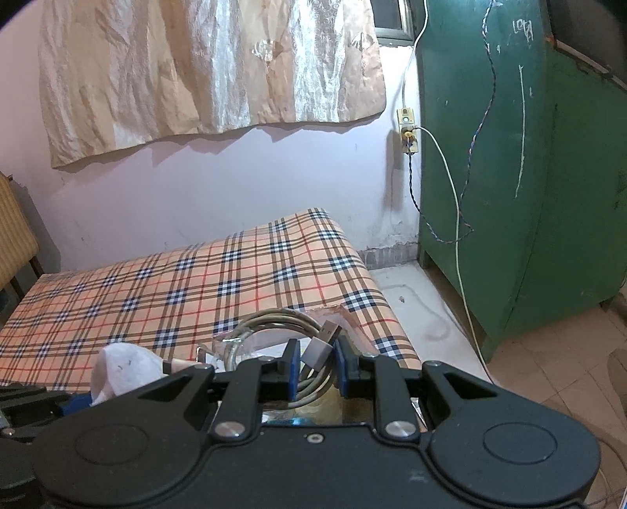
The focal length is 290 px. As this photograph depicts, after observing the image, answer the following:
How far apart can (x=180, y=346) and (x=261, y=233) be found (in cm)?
32.7

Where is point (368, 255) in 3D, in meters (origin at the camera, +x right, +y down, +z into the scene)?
(0.221, -0.082, 1.210)

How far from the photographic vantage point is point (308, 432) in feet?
0.18

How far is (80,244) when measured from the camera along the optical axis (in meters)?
0.97

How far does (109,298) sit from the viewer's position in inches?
18.73

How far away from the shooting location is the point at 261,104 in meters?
0.83

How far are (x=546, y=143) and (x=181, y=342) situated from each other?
746mm

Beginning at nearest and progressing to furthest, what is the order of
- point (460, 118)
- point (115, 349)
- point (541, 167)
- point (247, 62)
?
point (115, 349)
point (541, 167)
point (460, 118)
point (247, 62)

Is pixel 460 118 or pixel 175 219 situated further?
pixel 175 219

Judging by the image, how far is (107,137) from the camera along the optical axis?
2.425 feet

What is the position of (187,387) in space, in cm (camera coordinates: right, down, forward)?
(-3.6, 3.2, 7.2)

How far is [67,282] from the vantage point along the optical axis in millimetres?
542

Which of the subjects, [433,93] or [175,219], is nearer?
[433,93]

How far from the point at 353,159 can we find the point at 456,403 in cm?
104.2

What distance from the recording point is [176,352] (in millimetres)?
364

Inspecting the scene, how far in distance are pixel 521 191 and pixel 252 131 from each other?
830mm

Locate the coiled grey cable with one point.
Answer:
(282, 320)

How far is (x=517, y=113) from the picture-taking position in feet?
1.47
